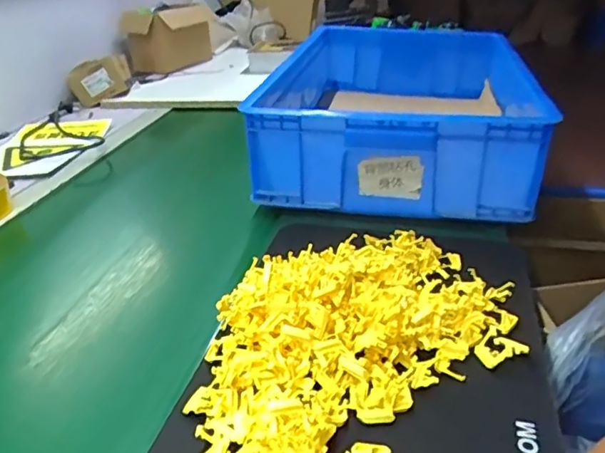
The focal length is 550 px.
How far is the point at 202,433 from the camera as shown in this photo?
1.296ft

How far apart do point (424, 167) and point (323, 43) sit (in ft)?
1.868

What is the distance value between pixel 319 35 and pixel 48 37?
0.724 meters

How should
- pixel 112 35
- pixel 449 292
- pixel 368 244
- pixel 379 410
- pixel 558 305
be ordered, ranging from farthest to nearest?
pixel 112 35, pixel 558 305, pixel 368 244, pixel 449 292, pixel 379 410

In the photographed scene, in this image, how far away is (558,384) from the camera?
52.7 centimetres

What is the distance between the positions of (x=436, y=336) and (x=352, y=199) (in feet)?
0.860

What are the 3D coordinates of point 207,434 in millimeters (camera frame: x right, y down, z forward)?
(-70, 153, 404)

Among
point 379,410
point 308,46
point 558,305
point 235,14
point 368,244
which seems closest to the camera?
point 379,410

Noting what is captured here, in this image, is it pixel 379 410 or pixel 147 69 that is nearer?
pixel 379 410

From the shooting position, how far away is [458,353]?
1.576 ft

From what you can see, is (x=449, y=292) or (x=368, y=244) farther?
(x=368, y=244)

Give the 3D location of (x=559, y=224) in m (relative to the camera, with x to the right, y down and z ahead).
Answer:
(0.390, -0.003, 0.829)

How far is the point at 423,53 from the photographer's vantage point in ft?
3.701

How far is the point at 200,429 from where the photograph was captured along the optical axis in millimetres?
396

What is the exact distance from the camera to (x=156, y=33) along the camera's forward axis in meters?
1.429

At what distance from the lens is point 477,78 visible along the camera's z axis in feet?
3.626

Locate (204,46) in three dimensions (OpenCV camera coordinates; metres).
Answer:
(-0.280, -0.515, 1.564)

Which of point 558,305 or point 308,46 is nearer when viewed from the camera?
point 558,305

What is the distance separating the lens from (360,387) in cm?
43.7

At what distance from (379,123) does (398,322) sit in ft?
0.896

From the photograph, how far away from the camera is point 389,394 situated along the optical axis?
16.80 inches

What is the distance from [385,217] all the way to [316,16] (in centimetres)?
117.2

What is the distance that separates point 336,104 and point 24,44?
77.6 cm
